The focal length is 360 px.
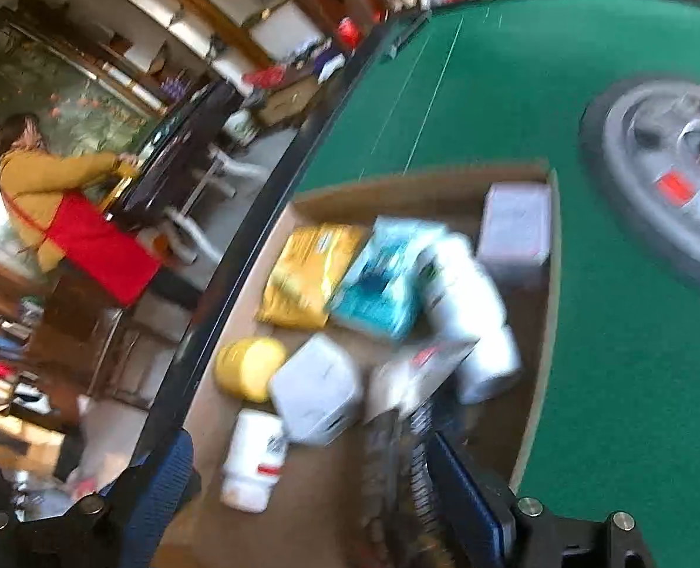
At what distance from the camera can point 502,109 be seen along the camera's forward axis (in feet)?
0.855

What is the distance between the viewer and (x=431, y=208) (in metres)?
0.224

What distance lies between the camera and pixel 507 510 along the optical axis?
2.59 inches

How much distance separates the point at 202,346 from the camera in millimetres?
307

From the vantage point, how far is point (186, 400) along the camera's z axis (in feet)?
0.924

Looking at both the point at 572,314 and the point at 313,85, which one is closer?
the point at 572,314

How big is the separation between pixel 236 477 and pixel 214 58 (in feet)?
10.285

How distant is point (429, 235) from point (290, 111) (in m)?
2.545

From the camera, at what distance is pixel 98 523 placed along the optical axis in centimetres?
5.1

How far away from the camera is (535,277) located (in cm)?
15.3

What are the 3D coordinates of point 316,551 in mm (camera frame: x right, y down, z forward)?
(-14, 141, 153)

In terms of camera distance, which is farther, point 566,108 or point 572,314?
point 566,108

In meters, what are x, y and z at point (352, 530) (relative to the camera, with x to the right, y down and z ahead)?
(0.004, 0.122, 0.151)

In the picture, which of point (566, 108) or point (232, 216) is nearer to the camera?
point (566, 108)

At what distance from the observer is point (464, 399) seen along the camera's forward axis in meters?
0.147

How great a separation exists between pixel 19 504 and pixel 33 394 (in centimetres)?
111.9

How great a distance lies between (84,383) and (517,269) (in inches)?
72.58
